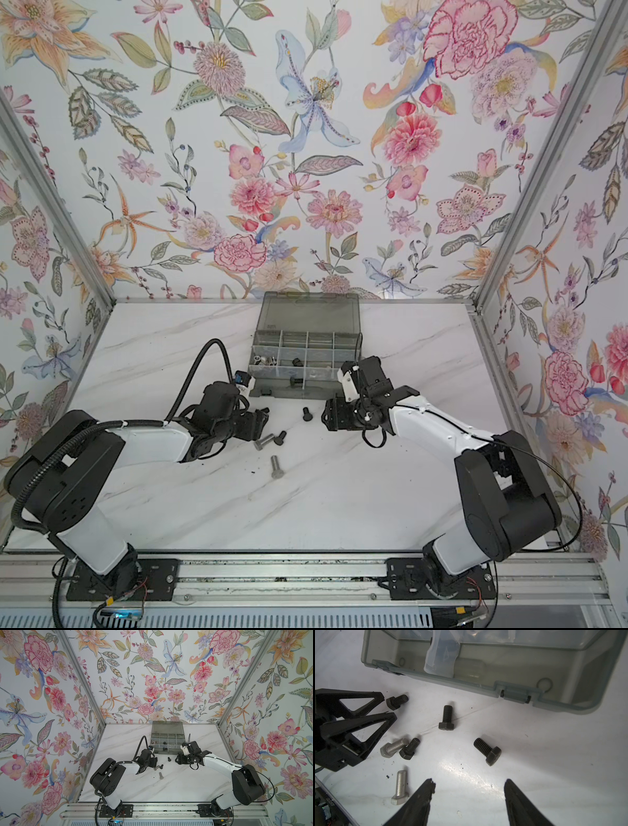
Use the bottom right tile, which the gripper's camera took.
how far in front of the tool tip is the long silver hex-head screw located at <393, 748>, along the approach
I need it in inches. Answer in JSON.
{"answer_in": 4}
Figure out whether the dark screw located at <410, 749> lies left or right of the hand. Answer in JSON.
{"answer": "left"}
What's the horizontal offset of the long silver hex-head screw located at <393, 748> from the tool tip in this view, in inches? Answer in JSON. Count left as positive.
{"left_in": 5}
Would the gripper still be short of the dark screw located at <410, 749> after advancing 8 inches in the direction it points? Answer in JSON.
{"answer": false}
